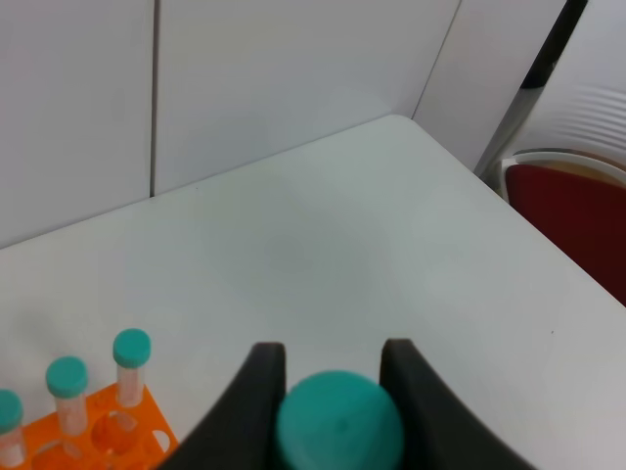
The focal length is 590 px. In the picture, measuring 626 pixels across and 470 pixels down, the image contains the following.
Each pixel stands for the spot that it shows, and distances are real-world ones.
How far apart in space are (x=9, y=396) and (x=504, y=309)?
0.452m

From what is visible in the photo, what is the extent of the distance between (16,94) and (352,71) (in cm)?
35.0

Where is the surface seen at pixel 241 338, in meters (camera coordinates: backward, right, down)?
(-0.498, -0.065, 0.084)

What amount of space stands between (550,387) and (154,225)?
394 mm

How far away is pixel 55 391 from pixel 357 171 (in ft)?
1.438

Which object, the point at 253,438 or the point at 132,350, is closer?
the point at 253,438

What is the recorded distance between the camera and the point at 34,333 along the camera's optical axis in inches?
17.95

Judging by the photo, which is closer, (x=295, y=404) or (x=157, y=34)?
(x=295, y=404)

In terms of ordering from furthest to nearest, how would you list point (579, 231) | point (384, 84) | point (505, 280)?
point (579, 231)
point (384, 84)
point (505, 280)

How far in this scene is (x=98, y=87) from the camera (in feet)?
1.452

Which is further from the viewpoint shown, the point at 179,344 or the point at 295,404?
the point at 179,344

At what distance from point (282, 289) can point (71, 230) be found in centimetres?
19.2

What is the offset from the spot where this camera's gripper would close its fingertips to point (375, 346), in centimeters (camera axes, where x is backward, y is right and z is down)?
(-40.5, 4.7, 6.6)

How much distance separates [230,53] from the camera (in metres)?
0.504

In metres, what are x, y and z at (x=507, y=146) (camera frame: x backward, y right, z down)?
(-1.333, 0.423, -0.204)

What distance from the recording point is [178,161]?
22.08 inches

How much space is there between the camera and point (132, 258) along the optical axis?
0.523m

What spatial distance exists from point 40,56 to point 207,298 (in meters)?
0.228

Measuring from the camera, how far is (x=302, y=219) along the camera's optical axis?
61.0cm

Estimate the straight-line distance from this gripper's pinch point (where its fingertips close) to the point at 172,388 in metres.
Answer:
0.360

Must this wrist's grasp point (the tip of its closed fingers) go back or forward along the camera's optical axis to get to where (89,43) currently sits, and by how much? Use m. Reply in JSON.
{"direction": "forward", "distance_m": 0.288}

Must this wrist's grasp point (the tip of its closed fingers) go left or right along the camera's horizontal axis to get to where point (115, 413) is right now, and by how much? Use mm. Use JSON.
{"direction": "left", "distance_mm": 131}

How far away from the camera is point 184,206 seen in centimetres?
57.8

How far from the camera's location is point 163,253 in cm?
53.6

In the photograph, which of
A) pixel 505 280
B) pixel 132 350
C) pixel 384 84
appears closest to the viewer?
pixel 132 350

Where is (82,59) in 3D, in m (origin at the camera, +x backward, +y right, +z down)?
(-0.417, -0.164, -0.124)

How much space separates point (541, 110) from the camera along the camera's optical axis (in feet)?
4.131
